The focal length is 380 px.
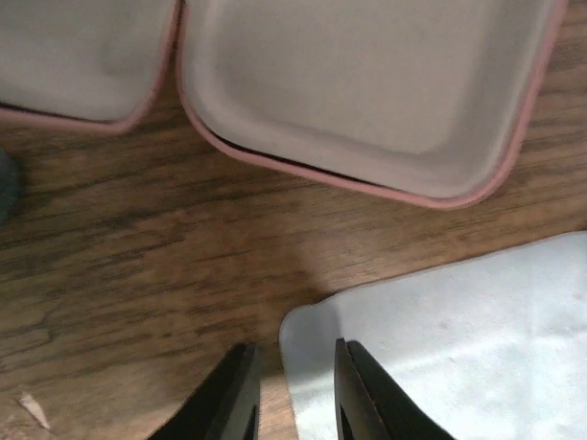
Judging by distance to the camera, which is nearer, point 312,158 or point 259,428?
point 312,158

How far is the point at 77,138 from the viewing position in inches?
3.14

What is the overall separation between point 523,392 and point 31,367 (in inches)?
5.37

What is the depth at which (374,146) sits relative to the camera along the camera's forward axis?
8.6 cm

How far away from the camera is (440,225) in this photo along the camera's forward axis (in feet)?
0.32

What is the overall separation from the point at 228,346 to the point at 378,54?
0.08m

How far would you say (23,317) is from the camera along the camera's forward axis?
0.280 feet

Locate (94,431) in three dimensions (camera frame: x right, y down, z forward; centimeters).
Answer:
(-5.0, 5.4, 9.3)

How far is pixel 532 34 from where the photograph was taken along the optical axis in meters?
0.07

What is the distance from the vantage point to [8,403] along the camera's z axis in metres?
0.09

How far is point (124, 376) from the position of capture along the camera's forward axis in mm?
92

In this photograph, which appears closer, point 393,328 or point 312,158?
point 312,158

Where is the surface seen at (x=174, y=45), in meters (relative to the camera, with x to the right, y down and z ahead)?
(-0.024, -0.036, 0.077)

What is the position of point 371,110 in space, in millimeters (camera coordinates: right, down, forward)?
(18, -25, 86)

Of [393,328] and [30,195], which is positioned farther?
[393,328]

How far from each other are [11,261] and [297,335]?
69 millimetres

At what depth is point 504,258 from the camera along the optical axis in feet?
0.34

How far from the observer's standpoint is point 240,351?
3.32 inches

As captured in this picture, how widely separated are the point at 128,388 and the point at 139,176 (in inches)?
2.09

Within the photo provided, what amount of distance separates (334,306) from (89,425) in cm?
6.9

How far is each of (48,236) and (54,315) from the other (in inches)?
0.75
